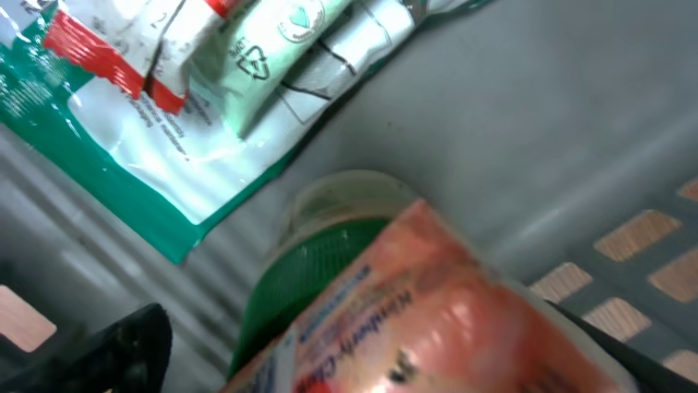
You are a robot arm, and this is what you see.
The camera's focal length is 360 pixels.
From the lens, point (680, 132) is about 0.143 m away.
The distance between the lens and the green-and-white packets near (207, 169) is 0.125 m.
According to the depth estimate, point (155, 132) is 0.118 m from the camera.
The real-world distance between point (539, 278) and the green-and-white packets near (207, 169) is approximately 0.134 m.
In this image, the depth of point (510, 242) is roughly 0.149 m.
